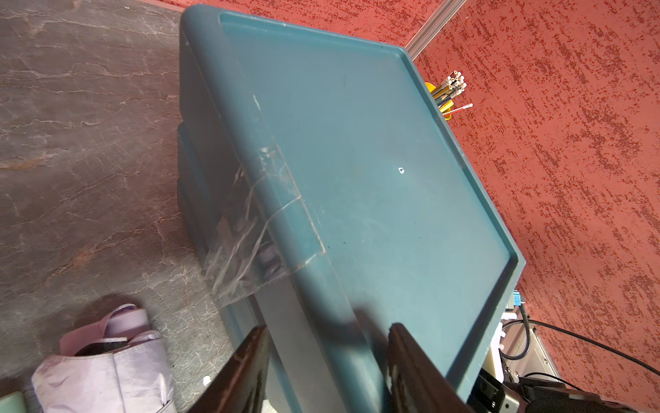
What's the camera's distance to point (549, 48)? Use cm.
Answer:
Approximately 50.1 cm.
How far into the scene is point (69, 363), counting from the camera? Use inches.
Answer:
Approximately 6.0 in.
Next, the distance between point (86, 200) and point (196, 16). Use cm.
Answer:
Approximately 24.1 cm.
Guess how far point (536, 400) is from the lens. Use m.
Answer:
Approximately 0.260 m.
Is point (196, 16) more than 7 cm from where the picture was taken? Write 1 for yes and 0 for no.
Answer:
1
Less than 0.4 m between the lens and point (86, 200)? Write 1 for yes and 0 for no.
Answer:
1
